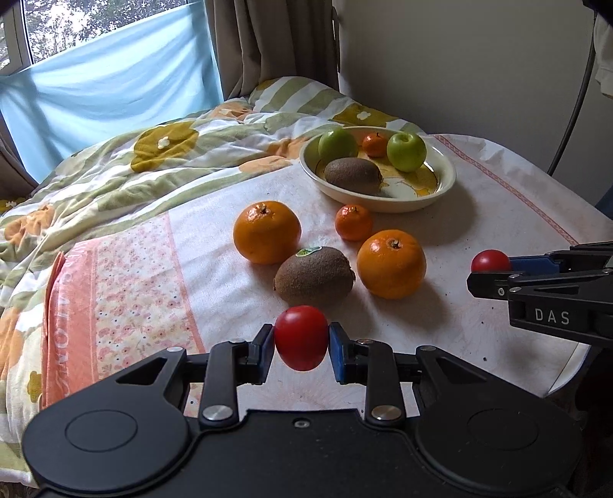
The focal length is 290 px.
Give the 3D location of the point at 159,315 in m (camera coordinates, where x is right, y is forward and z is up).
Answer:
(-0.130, 0.237, -0.046)

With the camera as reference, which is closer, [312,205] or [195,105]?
[312,205]

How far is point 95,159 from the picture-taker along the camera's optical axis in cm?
84.6

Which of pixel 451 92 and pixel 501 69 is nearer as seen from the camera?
pixel 501 69

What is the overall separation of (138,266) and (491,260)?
332mm

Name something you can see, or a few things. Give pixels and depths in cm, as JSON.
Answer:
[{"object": "cloth-covered table", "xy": [479, 215], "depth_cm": 30.5}, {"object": "brown kiwi", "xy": [314, 275], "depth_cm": 21.3}, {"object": "small mandarin", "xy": [353, 222], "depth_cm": 26.5}]

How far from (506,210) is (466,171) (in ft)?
0.318

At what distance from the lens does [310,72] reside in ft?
4.066

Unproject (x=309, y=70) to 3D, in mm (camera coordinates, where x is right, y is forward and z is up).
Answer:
(40, 1227, 1011)

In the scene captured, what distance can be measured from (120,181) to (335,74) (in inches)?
45.93

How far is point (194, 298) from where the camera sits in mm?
249

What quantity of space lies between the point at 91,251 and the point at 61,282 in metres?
0.060

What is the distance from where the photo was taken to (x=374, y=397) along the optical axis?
6.9 cm

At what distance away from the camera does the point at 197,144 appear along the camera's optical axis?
0.781 m

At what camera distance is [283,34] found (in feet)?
3.197

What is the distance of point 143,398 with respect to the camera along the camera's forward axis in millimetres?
61

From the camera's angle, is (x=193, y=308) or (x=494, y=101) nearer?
(x=193, y=308)

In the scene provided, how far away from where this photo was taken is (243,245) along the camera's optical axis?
246mm
